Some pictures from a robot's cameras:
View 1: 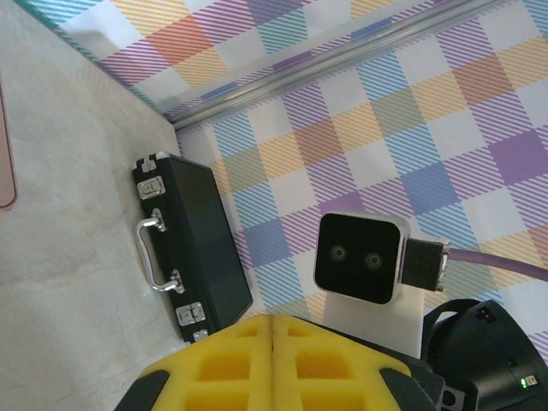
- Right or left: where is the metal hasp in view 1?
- left
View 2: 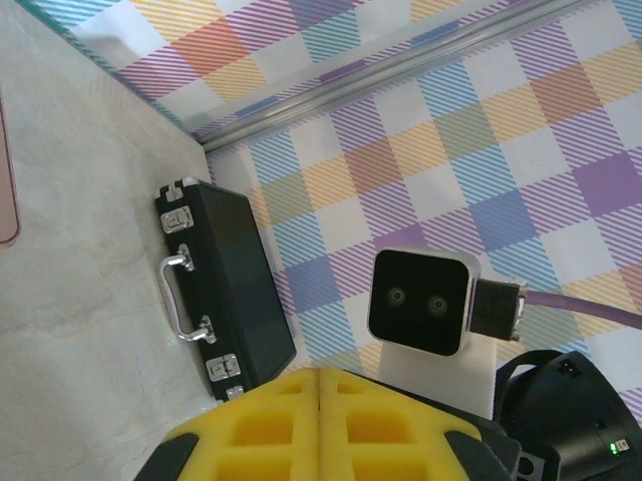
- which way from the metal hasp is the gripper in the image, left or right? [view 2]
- right
